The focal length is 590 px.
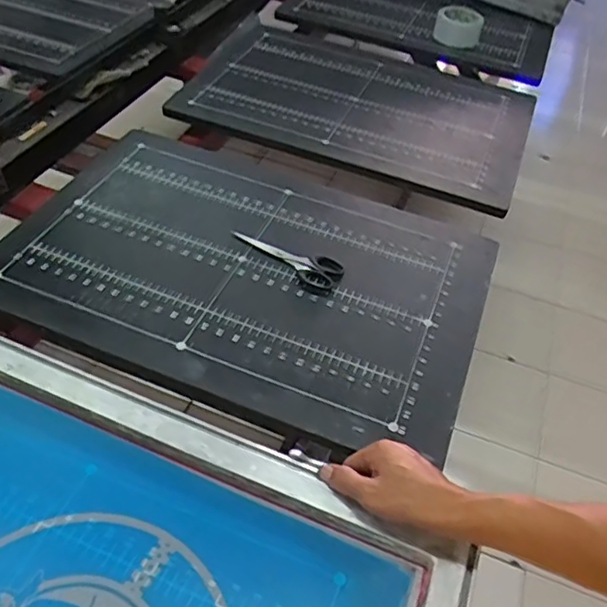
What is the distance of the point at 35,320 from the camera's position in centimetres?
66.7

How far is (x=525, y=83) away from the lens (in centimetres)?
123.1

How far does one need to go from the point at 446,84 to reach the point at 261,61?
0.385 metres

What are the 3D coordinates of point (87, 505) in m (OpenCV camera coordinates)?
(-0.196, 0.183, 0.533)

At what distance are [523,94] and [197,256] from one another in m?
0.788

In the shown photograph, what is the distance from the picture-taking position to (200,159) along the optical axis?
92.4cm

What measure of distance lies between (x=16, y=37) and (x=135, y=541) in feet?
3.535

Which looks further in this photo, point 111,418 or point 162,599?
point 111,418

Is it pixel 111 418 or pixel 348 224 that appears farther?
pixel 348 224

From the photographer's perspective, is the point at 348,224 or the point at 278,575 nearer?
the point at 278,575

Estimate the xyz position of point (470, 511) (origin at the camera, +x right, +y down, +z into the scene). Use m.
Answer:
(0.132, 0.165, 0.467)

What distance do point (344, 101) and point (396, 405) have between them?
0.684 meters

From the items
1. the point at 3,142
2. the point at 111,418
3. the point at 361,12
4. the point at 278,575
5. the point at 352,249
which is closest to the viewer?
the point at 278,575

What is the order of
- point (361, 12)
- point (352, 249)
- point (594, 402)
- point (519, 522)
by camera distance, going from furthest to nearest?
1. point (594, 402)
2. point (361, 12)
3. point (352, 249)
4. point (519, 522)

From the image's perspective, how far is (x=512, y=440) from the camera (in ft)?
5.608

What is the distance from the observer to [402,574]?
0.517 meters

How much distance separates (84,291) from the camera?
2.337ft

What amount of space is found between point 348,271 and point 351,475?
317 millimetres

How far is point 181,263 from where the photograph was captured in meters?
0.771

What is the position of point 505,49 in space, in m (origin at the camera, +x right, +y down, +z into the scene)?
(0.455, -0.574, 1.330)

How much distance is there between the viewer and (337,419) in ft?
2.040

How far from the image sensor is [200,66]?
120.7cm

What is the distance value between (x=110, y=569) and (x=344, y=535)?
8.00 inches
